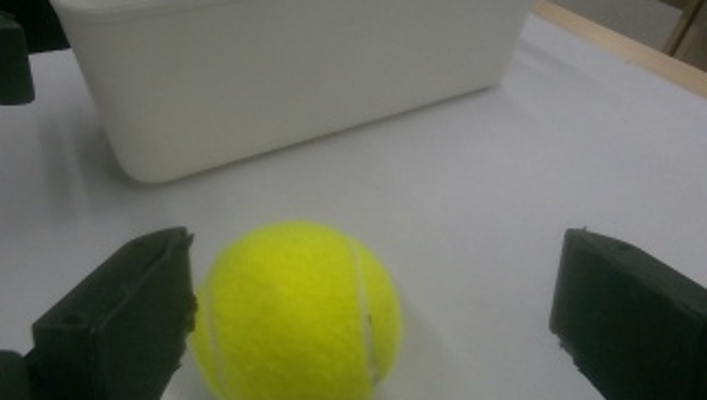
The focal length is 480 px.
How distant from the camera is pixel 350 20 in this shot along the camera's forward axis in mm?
244

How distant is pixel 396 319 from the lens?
0.151 meters

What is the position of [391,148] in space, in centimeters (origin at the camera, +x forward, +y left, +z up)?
(28.9, -2.3, 3.1)

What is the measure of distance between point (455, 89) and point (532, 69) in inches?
3.65

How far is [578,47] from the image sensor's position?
1.357ft

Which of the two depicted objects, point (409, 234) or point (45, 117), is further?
point (45, 117)

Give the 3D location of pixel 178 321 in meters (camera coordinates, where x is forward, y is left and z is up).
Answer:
(0.087, 0.033, -0.023)

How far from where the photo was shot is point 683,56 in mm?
1539

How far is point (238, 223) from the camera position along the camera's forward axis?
23.5cm

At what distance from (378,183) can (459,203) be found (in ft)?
0.147

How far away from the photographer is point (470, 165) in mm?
283

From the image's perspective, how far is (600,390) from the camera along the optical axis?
0.086m

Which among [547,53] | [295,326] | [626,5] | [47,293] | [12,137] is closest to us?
[295,326]

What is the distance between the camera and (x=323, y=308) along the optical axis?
0.421 ft

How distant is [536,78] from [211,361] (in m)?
0.326

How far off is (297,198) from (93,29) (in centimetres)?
11.9

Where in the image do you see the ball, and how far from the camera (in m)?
(297,324), 0.125 m
